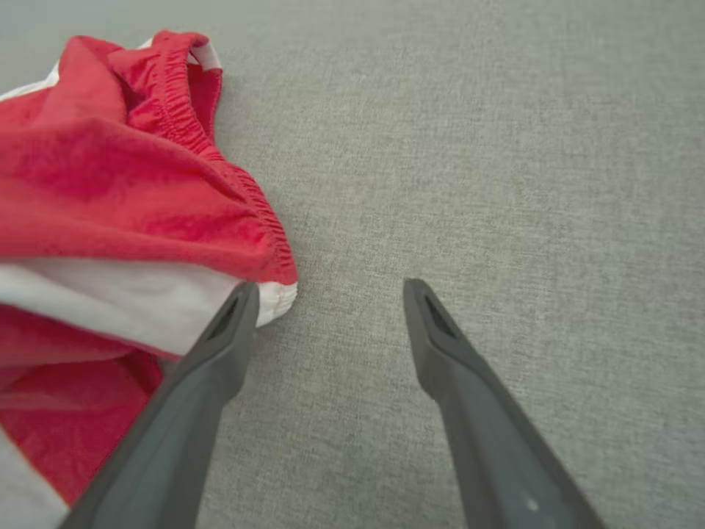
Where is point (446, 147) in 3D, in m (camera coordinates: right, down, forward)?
(0.046, -0.058, 0.185)

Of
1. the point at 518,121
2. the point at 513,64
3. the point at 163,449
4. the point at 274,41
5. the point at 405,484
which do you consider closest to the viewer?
the point at 163,449

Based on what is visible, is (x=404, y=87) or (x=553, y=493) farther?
(x=404, y=87)

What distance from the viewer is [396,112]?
7.90 inches

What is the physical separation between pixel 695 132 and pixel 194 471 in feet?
0.764

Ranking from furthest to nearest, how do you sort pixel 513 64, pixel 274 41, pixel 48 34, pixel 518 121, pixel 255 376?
pixel 48 34, pixel 274 41, pixel 513 64, pixel 518 121, pixel 255 376

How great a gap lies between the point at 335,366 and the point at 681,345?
124mm

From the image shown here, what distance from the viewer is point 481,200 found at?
0.554 feet

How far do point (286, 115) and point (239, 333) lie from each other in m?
0.165

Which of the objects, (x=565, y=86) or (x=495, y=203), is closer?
(x=495, y=203)

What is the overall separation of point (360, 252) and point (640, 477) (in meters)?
0.124

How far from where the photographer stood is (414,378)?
0.142 meters

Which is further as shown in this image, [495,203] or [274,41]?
[274,41]

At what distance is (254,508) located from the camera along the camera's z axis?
0.134 metres

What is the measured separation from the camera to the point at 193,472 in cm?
6.2

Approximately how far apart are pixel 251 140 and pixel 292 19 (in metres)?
0.130

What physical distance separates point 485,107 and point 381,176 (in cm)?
6.7

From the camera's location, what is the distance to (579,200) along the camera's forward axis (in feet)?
0.534

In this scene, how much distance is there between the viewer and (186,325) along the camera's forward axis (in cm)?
11.4

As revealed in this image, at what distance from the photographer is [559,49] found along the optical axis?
20.8 cm

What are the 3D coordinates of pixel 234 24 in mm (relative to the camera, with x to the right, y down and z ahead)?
(-94, -193, 280)

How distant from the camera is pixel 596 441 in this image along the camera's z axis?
0.127 m

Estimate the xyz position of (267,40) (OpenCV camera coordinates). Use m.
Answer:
(-0.062, -0.163, 0.257)
